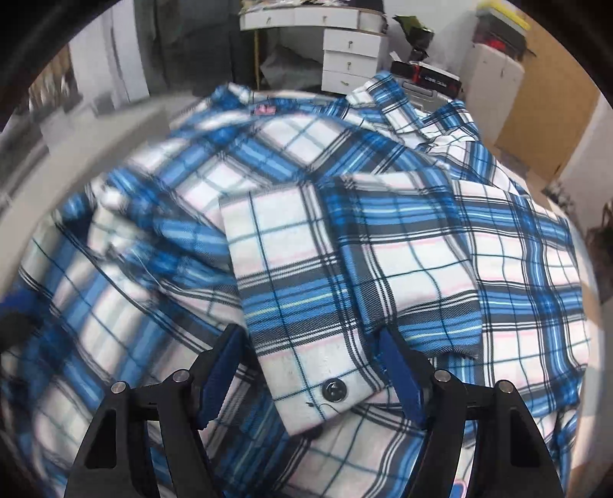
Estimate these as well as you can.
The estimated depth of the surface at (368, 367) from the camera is 100 millimetres.
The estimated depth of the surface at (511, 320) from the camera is 119 millimetres.
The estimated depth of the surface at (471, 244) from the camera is 149 millimetres.
